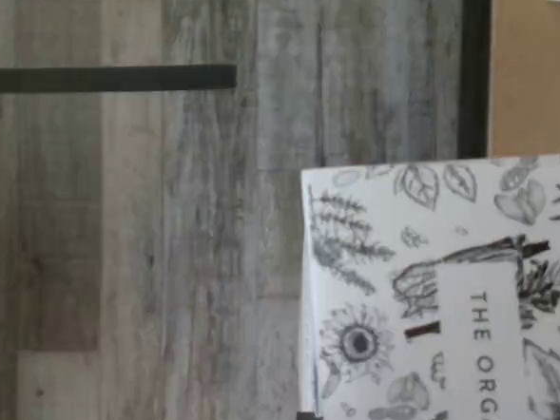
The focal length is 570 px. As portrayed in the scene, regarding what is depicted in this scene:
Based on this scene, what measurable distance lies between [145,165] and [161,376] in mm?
161

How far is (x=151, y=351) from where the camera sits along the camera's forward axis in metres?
0.441

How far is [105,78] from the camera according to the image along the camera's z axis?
44.2cm

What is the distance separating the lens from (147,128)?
0.440 m

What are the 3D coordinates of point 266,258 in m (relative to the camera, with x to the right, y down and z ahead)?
(-0.010, 0.037, 0.435)

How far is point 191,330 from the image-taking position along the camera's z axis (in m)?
0.439

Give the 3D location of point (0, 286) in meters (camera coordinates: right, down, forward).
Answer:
(-0.213, 0.058, 0.447)

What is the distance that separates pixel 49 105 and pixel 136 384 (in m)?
0.222

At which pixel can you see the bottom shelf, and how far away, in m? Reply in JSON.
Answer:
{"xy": [541, 72], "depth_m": 0.351}

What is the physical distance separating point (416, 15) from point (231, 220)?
0.207m

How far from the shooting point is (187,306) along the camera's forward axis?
0.439 meters

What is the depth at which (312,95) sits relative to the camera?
43.2 centimetres

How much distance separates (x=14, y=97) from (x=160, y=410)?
262 mm

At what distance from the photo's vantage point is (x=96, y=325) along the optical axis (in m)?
0.443

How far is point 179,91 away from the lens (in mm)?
438

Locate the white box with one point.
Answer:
(452,300)
